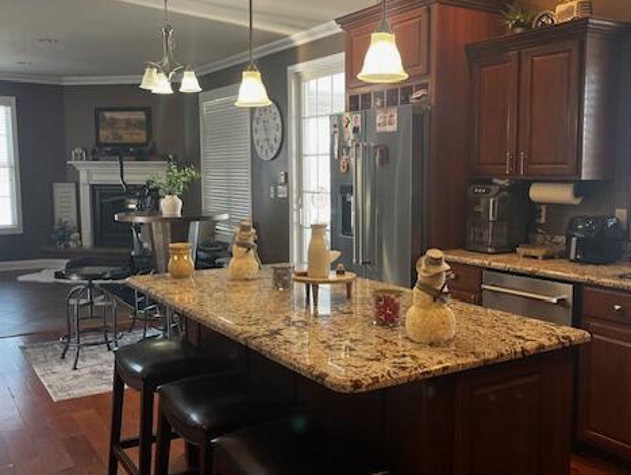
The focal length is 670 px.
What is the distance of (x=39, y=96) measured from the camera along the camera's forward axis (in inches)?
362

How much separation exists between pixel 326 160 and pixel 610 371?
3508 mm

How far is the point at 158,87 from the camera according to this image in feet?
14.9

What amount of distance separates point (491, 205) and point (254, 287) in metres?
1.71

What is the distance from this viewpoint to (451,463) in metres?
1.76

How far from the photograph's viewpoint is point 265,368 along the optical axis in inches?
105

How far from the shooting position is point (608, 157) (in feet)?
11.5

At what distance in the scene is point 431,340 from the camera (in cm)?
184

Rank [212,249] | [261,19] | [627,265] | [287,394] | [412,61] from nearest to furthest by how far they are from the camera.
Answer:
[287,394], [627,265], [412,61], [261,19], [212,249]

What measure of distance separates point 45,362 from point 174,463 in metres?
2.09

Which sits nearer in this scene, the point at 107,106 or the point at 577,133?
the point at 577,133

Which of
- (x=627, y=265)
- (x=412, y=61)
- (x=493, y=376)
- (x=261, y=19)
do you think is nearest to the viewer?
(x=493, y=376)

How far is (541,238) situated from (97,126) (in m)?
7.08

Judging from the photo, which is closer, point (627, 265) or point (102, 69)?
point (627, 265)

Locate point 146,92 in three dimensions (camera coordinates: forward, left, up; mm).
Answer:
(9146, 2291, 1962)

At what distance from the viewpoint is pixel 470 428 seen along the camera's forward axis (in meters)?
1.78

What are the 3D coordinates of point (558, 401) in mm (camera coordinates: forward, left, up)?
(1963, -727, -489)

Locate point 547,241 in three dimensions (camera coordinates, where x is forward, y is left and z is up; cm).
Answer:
(393, -139, -2)

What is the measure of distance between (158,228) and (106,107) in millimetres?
4916

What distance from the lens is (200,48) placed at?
22.3ft

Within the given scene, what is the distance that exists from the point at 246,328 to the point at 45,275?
730 cm

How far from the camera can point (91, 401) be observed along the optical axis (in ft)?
13.4

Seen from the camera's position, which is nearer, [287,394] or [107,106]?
[287,394]
